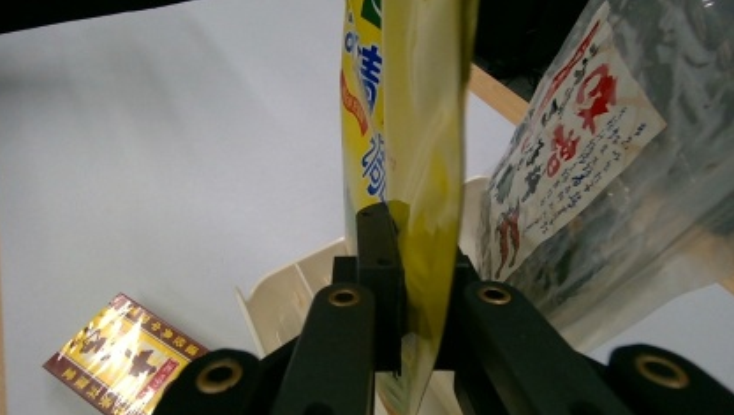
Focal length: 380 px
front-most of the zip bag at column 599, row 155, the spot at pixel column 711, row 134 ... The spot at pixel column 711, row 134
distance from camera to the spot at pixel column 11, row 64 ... 0.47 metres
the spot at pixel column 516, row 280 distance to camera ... 0.19 metres
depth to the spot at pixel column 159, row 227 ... 0.33 metres
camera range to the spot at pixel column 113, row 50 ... 0.50 metres
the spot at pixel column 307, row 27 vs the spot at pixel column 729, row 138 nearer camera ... The spot at pixel column 729, row 138
